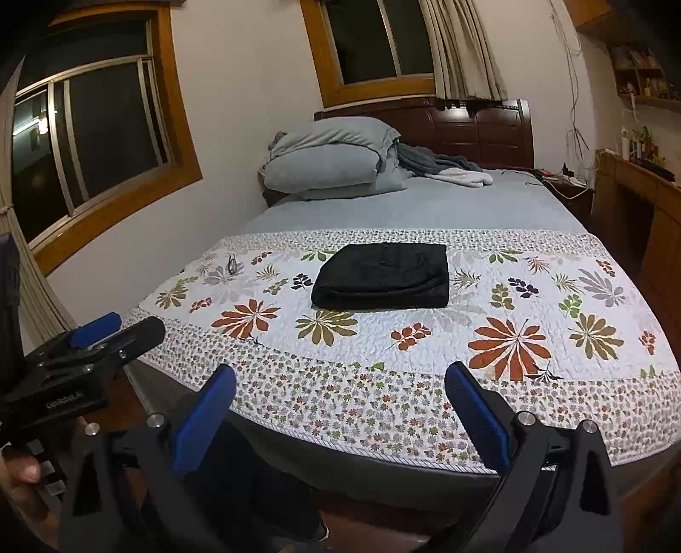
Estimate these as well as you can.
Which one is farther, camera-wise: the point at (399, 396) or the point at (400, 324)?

the point at (400, 324)

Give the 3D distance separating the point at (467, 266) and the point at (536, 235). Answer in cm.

around 36.8 cm

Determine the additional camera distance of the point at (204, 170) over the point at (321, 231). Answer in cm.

around 52.1 cm

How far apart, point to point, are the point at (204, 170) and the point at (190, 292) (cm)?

around 128.8 cm

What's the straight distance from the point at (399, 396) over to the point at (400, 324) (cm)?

around 17.4 cm

